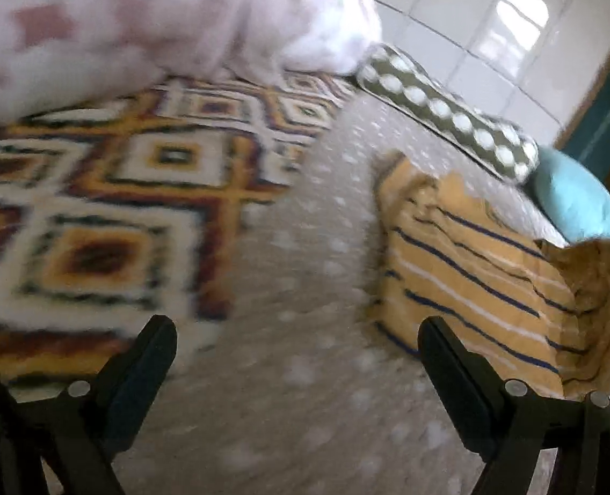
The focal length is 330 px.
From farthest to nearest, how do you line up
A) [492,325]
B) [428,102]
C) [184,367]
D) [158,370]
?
[428,102], [492,325], [184,367], [158,370]

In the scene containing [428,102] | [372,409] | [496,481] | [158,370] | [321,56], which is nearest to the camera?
[496,481]

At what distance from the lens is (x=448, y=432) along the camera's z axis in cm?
16.9

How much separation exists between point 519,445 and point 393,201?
28.0 centimetres

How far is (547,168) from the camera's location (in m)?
0.526

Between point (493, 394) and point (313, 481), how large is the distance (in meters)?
0.096

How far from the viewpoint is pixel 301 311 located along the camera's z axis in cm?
19.6

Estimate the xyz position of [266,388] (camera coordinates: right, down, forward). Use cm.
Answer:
(-1.9, 6.9, 15.0)

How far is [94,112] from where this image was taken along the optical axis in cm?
24.2

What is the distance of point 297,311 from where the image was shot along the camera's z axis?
0.195 m

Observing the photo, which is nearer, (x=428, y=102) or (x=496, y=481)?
(x=496, y=481)

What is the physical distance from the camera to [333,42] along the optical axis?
455 mm

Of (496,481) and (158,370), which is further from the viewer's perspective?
(158,370)

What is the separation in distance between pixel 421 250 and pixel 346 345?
0.112m

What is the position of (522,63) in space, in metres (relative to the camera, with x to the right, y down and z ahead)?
(1.406, -1.148, 1.530)

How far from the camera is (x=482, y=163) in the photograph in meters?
0.583

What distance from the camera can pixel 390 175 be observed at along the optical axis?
13.20 inches

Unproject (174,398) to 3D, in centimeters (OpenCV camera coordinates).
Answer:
(-5.7, 6.7, 12.7)

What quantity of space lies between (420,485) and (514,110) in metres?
2.311

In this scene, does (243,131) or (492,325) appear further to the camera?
(243,131)

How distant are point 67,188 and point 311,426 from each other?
214 mm

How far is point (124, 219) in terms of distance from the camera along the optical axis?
0.194m

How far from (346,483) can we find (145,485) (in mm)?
88
